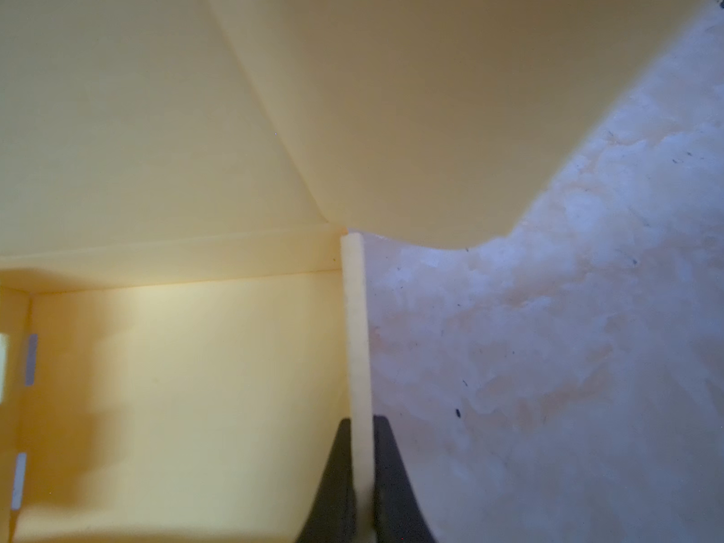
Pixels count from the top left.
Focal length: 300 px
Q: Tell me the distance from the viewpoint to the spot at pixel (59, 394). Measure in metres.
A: roughly 0.12 metres
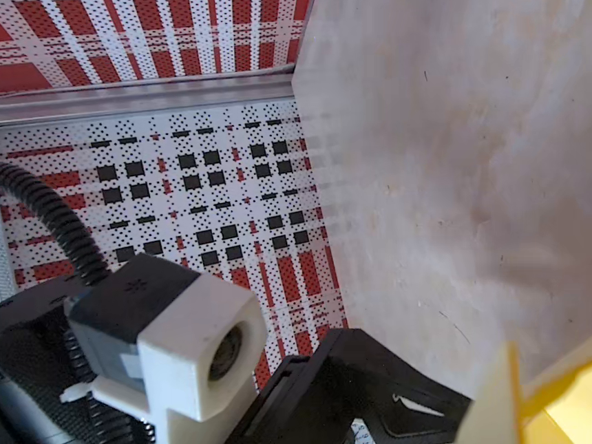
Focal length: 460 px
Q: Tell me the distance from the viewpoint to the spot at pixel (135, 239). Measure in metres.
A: roughly 0.76 metres
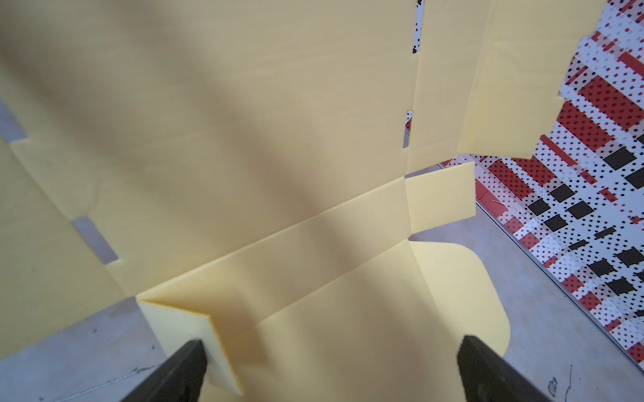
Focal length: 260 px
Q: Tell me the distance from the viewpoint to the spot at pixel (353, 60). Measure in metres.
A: roughly 0.11 metres
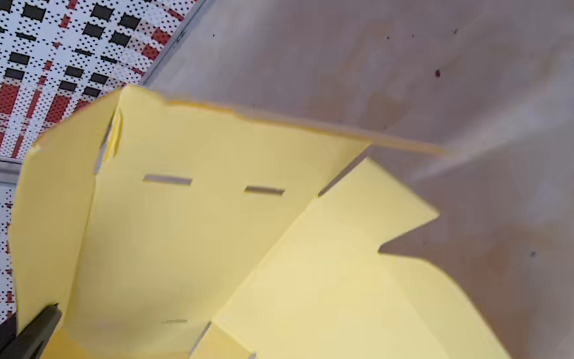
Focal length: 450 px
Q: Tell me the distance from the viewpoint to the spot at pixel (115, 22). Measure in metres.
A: roughly 0.55 metres
